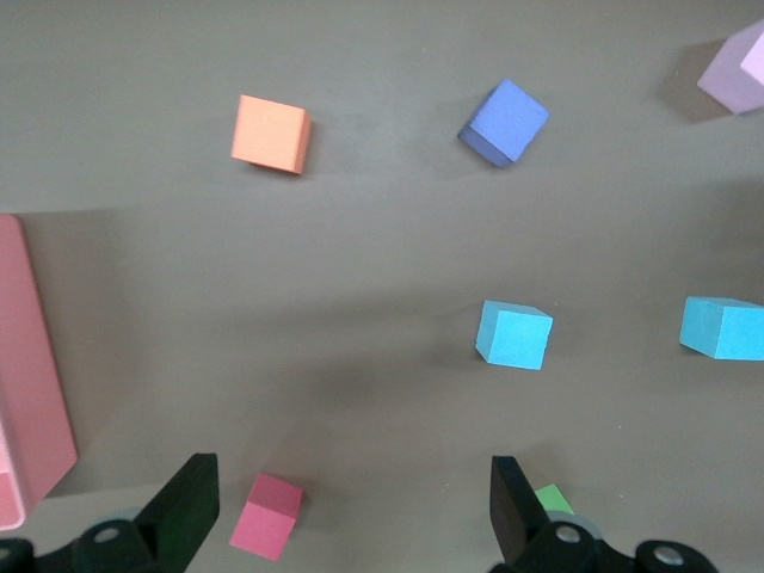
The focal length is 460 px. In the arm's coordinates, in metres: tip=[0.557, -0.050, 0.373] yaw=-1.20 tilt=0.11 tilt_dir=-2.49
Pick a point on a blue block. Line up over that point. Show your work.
Blue block: pixel (507, 119)
Spot straight below the gripper: (366, 282)
Gap right in the picture: about 0.144 m
Gap up in the picture: about 0.166 m
Picture right, in the arm's axes = (cos(yaw), sin(yaw)) = (cos(-1.20), sin(-1.20)) = (0.362, -0.932)
Picture up, in the arm's axes = (-sin(yaw), cos(yaw)) = (0.932, 0.362)
Move = gap right * picture right + gap up * picture up = 0.144 * (0.362, -0.932) + 0.166 * (0.932, 0.362) = (0.207, -0.074) m
Target = tip + move = (0.557, -0.050) + (0.207, -0.074) = (0.764, -0.124) m
Length of the move = sqrt(0.207^2 + (-0.074)^2) = 0.220 m
Lined up to begin with (within 0.02 m)? 0.220 >= 0.02, so no
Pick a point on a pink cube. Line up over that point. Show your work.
Pink cube: pixel (269, 516)
Spot straight below the gripper: (366, 282)
Gap right in the picture: about -0.114 m
Gap up in the picture: about -0.249 m
Picture right, in the arm's axes = (cos(yaw), sin(yaw)) = (cos(-1.20), sin(-1.20)) = (0.362, -0.932)
Picture up, in the arm's axes = (-sin(yaw), cos(yaw)) = (0.932, 0.362)
Move = gap right * picture right + gap up * picture up = -0.114 * (0.362, -0.932) + (-0.249) * (0.932, 0.362) = (-0.273, 0.016) m
Target = tip + move = (0.557, -0.050) + (-0.273, 0.016) = (0.284, -0.034) m
Length of the move = sqrt((-0.273)^2 + 0.016^2) = 0.273 m
Lined up to begin with (within 0.02 m)? 0.273 >= 0.02, so no
